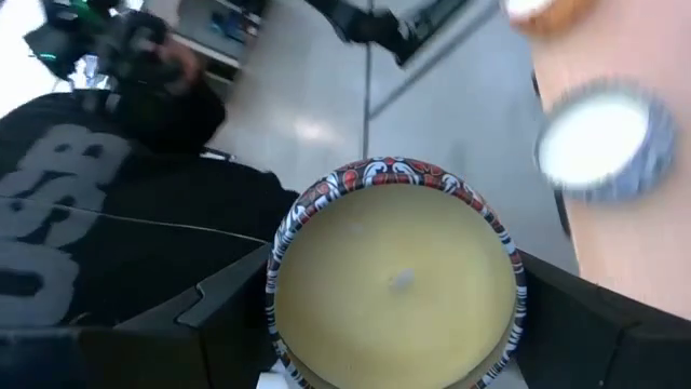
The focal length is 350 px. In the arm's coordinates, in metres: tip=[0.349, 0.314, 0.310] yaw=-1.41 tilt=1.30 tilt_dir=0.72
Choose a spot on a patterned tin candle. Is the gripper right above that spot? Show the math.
Patterned tin candle: pixel (396, 280)
Going straight down, the gripper lands at: (646, 318)
Error right in the picture ≈ 0.013 m, after correcting for the viewing angle (in raw pixels, the point is left of the landing spot)
Error up in the picture ≈ -0.012 m, after correcting for the viewing angle (in raw pixels, the point is above the landing spot)
Picture right, in the arm's axes = (cos(yaw), sin(yaw)) = (cos(-1.41), sin(-1.41)) = (0.160, -0.987)
Picture up, in the arm's axes = (-sin(yaw), cos(yaw)) = (0.987, 0.160)
Move = error right × picture right + error up × picture up = 0.013 × (0.160, -0.987) + (-0.012) × (0.987, 0.160) = (-0.010, -0.015) m
New position = tip + move = (0.349, 0.314) + (-0.010, -0.015) = (0.339, 0.299) m
Length of the move = √((-0.010)² + (-0.015)²) = 0.018 m
Lined up (within 0.02 m)? 0.018 < 0.02, so yes
